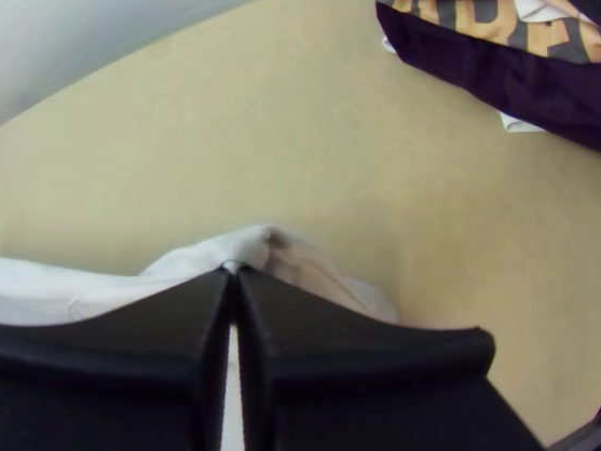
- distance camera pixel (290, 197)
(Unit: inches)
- 12.2 in
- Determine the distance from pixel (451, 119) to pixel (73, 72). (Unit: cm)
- 75.9 cm
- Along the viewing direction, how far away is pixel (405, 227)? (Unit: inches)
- 10.6 in
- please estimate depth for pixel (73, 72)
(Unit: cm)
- 64.8 cm
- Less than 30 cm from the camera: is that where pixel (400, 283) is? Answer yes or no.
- Yes
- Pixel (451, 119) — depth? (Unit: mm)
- 279 mm
